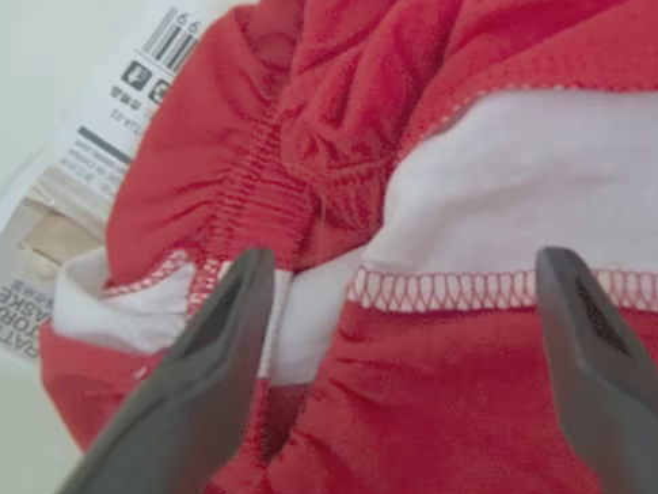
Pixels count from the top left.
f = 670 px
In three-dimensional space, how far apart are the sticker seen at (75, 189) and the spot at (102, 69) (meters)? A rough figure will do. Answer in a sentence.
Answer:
The estimated distance from the spot at (102, 69) to the sticker seen at (75, 189) is 0.03 m.
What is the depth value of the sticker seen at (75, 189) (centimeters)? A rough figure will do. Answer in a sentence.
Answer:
The estimated depth of the sticker seen at (75, 189) from the camera is 15 cm.
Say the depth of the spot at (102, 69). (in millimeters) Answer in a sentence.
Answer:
From where the picture was taken, the spot at (102, 69) is about 148 mm away.
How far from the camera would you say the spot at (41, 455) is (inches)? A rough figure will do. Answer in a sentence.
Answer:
The spot at (41, 455) has a depth from the camera of 6 in.
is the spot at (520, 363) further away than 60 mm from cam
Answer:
yes
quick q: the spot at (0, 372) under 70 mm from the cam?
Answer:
no
